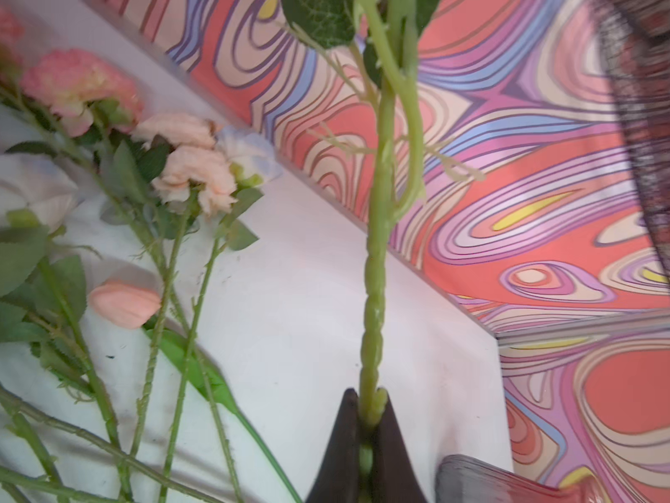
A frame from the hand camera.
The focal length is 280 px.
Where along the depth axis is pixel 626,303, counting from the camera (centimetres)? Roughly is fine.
61 centimetres

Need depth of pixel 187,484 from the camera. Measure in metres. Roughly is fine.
0.26 metres

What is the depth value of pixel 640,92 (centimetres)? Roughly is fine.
30 centimetres

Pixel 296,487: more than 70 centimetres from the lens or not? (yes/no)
no

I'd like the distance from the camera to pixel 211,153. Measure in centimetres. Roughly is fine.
29 centimetres

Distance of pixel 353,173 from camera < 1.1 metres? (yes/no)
yes

